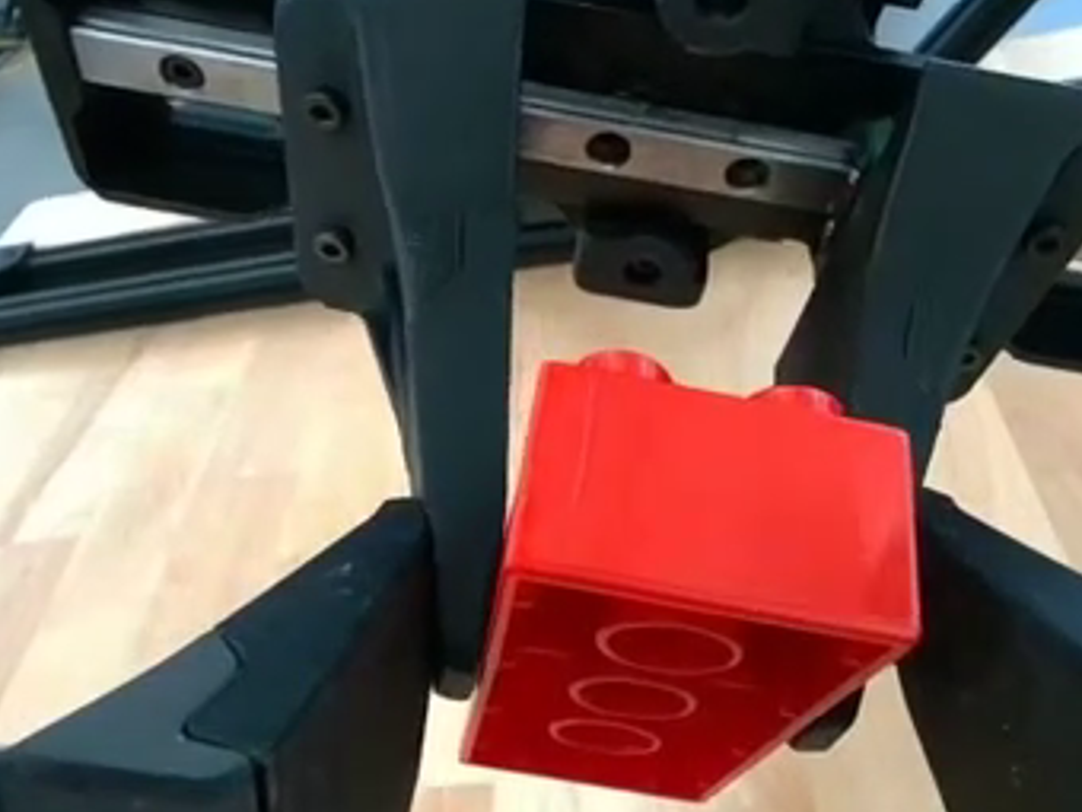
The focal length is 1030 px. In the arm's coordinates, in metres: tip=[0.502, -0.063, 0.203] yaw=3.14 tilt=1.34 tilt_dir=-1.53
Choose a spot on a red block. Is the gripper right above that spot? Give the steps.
Red block: pixel (688, 574)
Going straight down, the gripper lands at: (657, 561)
Error right in the picture ≈ 0.004 m
Error up in the picture ≈ -0.018 m
Picture right, in the arm's axes = (cos(yaw), sin(yaw)) = (cos(3.14), sin(3.14)) = (-1.000, 0.002)
Picture up, in the arm's axes = (-sin(yaw), cos(yaw)) = (-0.002, -1.000)
Move = error right * picture right + error up * picture up = 0.004 * (-1.000, 0.002) + (-0.018) * (-0.002, -1.000) = (-0.004, 0.018) m
New position = tip + move = (0.502, -0.063) + (-0.004, 0.018) = (0.498, -0.045) m
Distance to move = sqrt((-0.004)^2 + 0.018^2) = 0.018 m
Lined up (within 0.02 m)? 0.018 < 0.02, so yes
